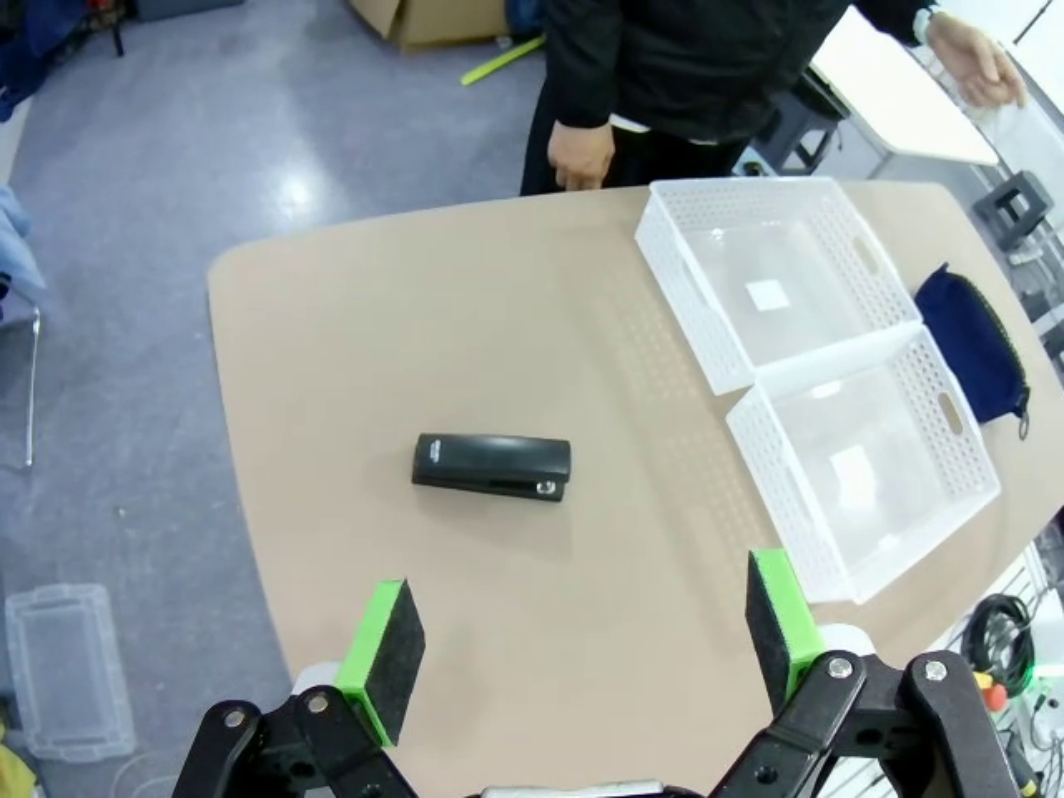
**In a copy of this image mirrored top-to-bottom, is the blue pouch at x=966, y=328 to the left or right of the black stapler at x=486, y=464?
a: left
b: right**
b

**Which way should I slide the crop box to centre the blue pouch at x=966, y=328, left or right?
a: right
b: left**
a

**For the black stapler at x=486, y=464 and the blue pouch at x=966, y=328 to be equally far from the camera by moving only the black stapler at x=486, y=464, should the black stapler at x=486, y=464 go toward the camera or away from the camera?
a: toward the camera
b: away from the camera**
b

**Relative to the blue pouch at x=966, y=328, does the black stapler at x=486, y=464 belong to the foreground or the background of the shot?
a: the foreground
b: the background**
a

